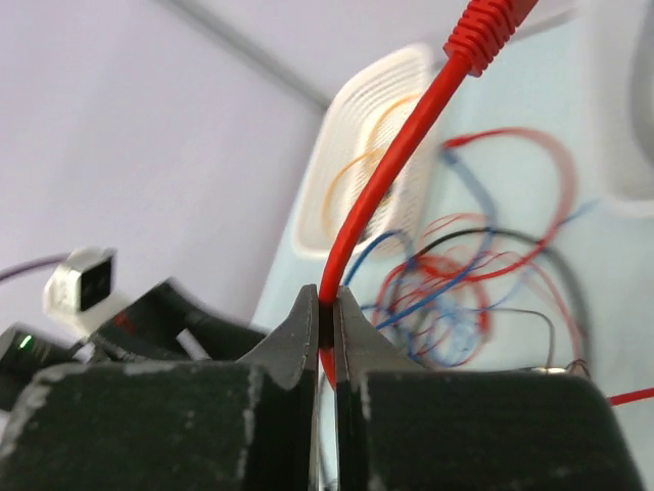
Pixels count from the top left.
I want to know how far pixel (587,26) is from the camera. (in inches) 18.3 in.
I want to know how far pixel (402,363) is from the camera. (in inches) 3.0 in.
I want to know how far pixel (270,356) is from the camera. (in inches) 3.2 in.
